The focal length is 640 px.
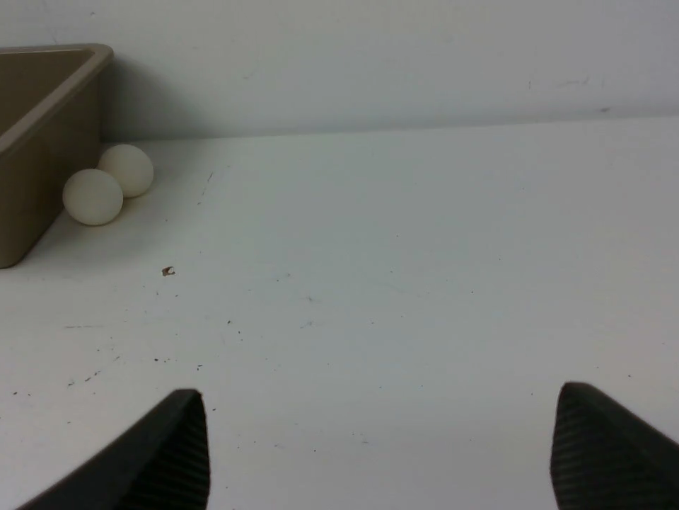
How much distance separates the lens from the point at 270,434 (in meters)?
0.306

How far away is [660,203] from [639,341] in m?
0.147

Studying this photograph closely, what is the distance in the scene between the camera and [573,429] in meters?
0.105

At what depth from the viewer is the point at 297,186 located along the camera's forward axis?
0.506 metres

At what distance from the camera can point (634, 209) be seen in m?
0.433

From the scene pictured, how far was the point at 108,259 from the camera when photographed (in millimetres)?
446

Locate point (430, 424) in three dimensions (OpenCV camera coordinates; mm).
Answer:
(43, 80, 299)

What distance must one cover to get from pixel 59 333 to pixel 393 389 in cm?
20.4

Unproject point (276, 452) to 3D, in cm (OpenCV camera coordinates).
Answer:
(-2.9, 9.1, 29.6)

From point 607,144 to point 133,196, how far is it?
1.245ft

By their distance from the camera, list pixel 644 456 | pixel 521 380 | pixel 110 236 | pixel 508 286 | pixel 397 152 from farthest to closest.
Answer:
pixel 397 152 > pixel 110 236 > pixel 508 286 > pixel 521 380 > pixel 644 456

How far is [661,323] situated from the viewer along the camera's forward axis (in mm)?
340

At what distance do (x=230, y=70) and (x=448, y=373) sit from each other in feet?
1.187

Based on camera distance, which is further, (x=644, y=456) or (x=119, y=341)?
(x=119, y=341)

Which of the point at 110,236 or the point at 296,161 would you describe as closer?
the point at 110,236

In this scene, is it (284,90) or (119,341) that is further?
(284,90)

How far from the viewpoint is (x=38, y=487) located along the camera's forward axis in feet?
0.967

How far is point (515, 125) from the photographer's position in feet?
1.828

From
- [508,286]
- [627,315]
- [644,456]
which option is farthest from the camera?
[508,286]

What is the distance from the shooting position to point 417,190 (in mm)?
483

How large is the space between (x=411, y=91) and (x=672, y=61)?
0.219 meters

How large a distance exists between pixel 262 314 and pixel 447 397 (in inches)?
4.86

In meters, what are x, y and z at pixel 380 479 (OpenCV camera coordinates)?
(0.018, 0.098, 0.278)
